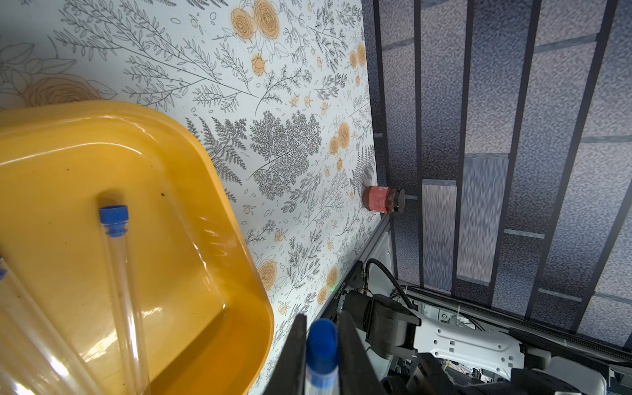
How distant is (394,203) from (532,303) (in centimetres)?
46.1

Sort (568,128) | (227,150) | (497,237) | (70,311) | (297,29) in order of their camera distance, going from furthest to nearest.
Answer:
(497,237), (568,128), (297,29), (227,150), (70,311)

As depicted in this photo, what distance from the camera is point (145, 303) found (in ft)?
0.63

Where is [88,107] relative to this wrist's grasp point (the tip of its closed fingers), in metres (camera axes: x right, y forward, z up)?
(-0.116, 0.016, 0.092)

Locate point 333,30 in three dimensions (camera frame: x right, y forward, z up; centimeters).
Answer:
(2.4, 37.8, 26.5)

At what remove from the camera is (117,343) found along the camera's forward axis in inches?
6.95

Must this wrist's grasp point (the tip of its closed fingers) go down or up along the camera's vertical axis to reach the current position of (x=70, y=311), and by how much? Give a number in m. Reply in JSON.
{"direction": "down", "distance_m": 0.025}

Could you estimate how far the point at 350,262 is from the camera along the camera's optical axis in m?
0.51

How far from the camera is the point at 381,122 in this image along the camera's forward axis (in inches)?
22.90

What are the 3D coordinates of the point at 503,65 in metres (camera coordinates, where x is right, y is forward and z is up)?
(0.341, 0.412, 0.227)

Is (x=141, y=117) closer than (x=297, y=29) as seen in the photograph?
Yes

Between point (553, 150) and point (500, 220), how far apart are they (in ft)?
0.56

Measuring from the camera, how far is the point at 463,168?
0.52 m

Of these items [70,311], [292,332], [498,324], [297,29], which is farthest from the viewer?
[498,324]

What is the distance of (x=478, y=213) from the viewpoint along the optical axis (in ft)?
1.79

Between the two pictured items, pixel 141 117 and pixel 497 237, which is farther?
pixel 497 237

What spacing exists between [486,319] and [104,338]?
2.650 feet

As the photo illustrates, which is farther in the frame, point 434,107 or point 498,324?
point 498,324

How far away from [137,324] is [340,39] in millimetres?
463

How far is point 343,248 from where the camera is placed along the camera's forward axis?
0.47 metres

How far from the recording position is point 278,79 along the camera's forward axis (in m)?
0.29

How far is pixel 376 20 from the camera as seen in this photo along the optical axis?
0.49 m

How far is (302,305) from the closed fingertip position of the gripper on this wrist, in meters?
0.30

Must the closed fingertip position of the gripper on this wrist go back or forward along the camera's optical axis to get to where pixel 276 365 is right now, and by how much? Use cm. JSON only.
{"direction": "back", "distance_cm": 2.9}

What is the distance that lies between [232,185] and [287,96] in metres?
0.14

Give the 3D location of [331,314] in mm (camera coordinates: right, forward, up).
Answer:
(25, 443, -222)

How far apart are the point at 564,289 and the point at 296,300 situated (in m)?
0.63
